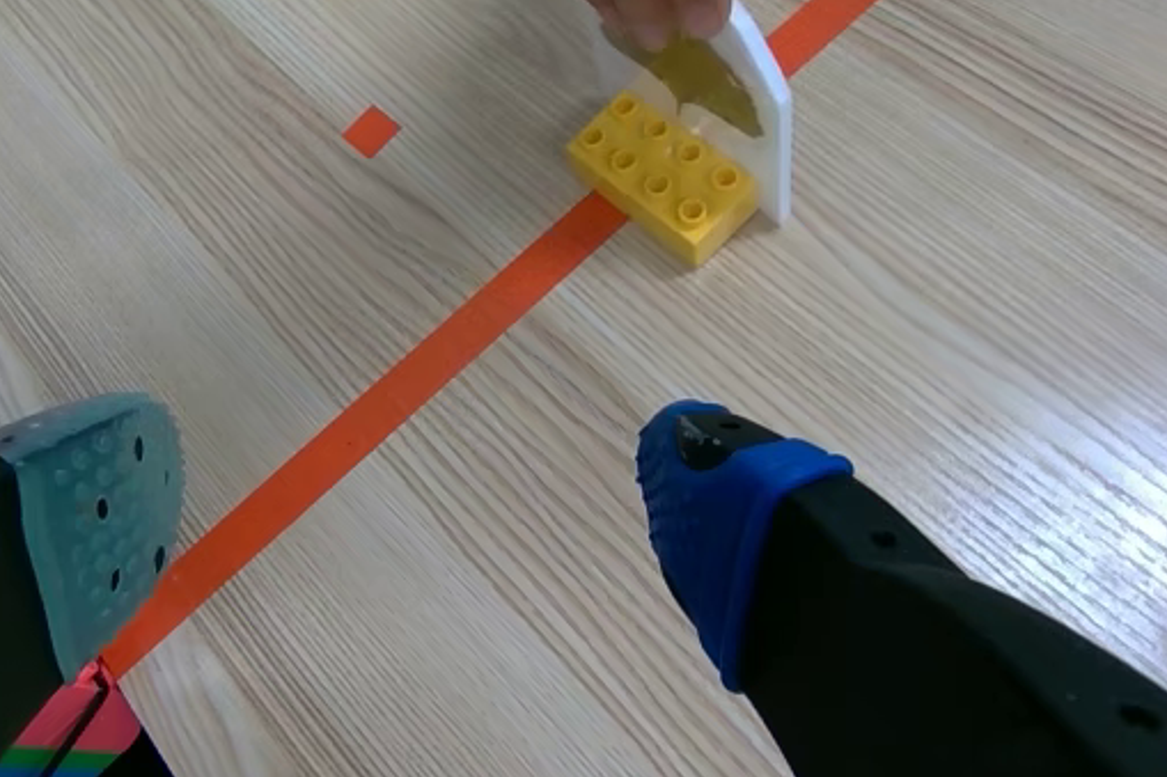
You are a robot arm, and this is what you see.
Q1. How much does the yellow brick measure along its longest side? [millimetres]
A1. 66 mm.

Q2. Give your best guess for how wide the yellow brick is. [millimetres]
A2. 36 mm.

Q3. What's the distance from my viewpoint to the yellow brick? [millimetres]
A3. 308 mm.

